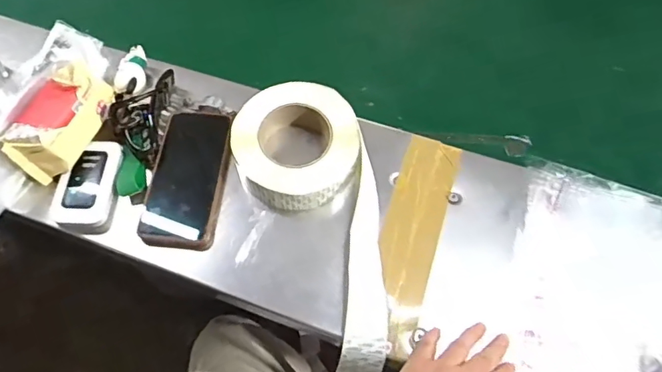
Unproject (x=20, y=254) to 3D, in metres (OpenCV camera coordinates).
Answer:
(-0.789, 0.172, 1.249)

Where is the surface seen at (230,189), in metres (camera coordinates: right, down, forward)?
(-0.111, 0.003, 0.549)

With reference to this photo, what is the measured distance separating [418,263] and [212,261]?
21.2 cm

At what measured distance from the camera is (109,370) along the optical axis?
1.209 m

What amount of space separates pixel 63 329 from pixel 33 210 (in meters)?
0.812

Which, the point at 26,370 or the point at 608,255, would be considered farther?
the point at 26,370

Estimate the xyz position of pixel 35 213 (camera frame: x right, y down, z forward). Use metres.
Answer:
(-0.333, 0.031, 0.551)

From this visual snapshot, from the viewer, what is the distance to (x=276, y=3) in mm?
802

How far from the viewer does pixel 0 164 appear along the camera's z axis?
1.736ft

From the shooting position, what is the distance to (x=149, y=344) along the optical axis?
1218mm

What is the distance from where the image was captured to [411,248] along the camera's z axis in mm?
538

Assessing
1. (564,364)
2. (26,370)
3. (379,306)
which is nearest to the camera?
(379,306)

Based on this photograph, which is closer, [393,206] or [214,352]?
[393,206]

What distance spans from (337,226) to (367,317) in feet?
0.313

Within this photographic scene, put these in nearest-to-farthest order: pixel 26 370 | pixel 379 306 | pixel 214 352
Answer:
pixel 379 306 < pixel 214 352 < pixel 26 370

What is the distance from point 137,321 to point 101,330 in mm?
90

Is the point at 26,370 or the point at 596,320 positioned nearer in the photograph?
the point at 596,320

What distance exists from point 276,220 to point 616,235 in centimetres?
35.1

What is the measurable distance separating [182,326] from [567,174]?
963mm

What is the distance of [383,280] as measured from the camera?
1.691 feet

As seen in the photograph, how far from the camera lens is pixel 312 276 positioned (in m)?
0.519

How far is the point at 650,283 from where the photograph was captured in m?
0.540

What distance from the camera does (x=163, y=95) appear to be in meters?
0.580
